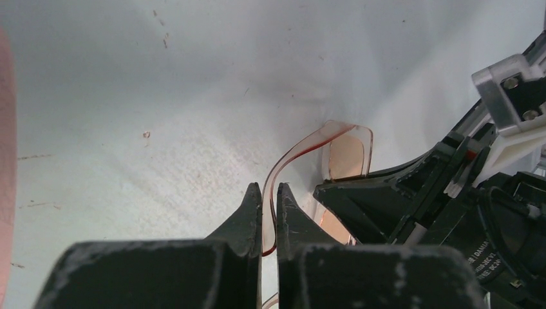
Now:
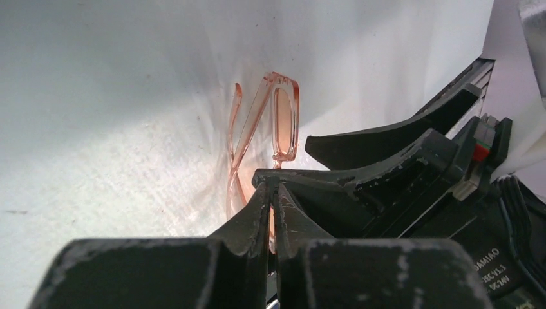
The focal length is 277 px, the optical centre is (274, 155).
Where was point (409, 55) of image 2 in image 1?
[442, 70]
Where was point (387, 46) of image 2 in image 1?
[413, 73]
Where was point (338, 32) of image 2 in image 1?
[356, 82]
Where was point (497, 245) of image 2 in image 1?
moved
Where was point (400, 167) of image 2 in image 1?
moved
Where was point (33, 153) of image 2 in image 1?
hidden
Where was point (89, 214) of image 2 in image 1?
hidden
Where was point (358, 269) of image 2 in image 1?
on the gripper
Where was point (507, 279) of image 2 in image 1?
moved
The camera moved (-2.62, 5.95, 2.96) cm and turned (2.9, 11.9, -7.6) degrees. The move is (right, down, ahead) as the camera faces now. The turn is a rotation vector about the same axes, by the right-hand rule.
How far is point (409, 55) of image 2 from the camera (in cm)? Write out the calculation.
Same point in image 1: (442, 70)
Lens distortion: small
With the camera's turn undone = (442, 70) rotated by (-2.9, -11.9, 7.6) degrees = (377, 109)
Disparity in y = 109 - 55 = 54 px
Pixels from centre = 109 - 155 = -46 px
Depth = (focal length * move down - pixels from centre * move ahead) / disparity = (277 * 5.95 - (-46) * 2.96) / 54 = (1648.15 - (-136.16)) / 54 = 1784.31 / 54 = 33.0 cm
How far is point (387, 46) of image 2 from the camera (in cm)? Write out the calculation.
Same point in image 1: (413, 73)
Lens distortion: small
With the camera's turn undone = (413, 73) rotated by (-2.9, -11.9, 7.6) degrees = (354, 108)
Disparity in y = 108 - 46 = 62 px
Pixels from centre = 108 - 155 = -47 px
Depth = (focal length * move down - pixels from centre * move ahead) / disparity = (277 * 5.95 - (-47) * 2.96) / 62 = (1648.15 - (-139.12)) / 62 = 1787.27 / 62 = 28.8 cm
